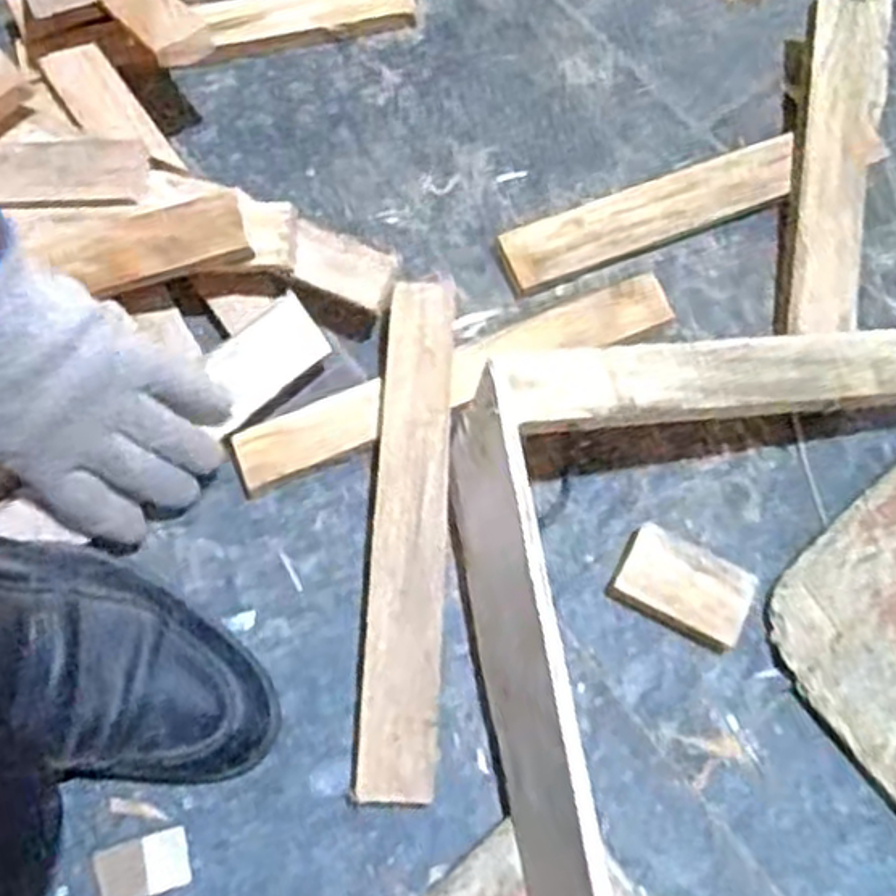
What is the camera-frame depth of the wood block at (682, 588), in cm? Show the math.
Edge pixels: (622, 554), (748, 617)
True span across the line of sight: about 7.8 cm
Span in the image = sqrt((748 - 622)^2 + (617 - 554)^2) = 141 px
Focal length: about 1040 px
Depth = focal length * true span / span in the image = 1040 * 7.8 / 141 = 57.5 cm
